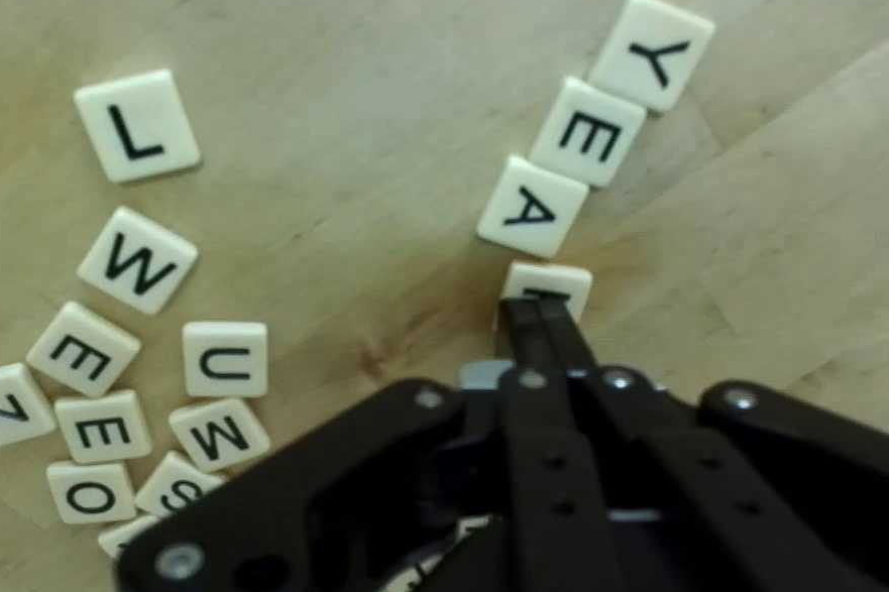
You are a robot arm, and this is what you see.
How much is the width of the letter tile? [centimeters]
1.9 centimetres.
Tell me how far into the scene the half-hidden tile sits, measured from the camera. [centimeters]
17.0 centimetres.
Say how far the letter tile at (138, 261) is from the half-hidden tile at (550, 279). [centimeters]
9.1 centimetres.
